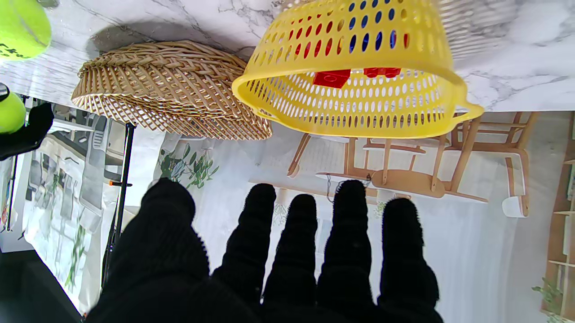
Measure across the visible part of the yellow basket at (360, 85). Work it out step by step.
Actual size ≈ 12.4 cm
Opposite edges: (245, 69), (453, 69)
Apparent size = 453 - 245 = 208 px
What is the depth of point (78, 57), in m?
0.358
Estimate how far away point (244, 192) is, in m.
0.824
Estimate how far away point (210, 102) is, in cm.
25.5
